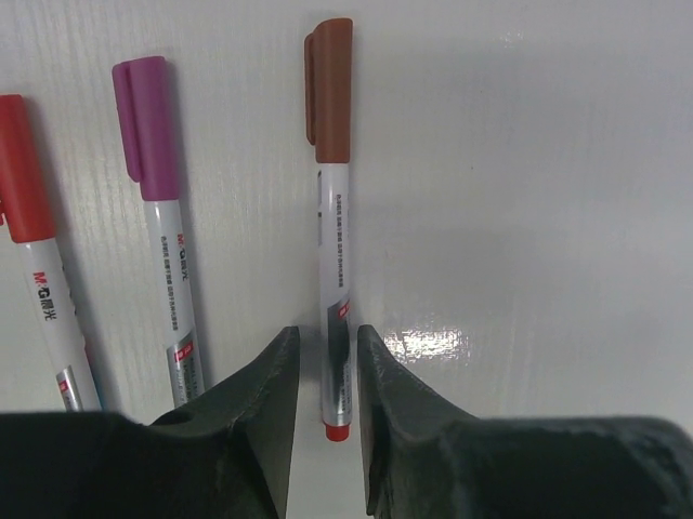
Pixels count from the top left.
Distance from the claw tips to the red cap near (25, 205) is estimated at 0.100m.
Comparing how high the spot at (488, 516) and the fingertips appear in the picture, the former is lower.
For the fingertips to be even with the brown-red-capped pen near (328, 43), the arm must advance 0.049m.
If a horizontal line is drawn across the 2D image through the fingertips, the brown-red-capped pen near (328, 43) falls above it.
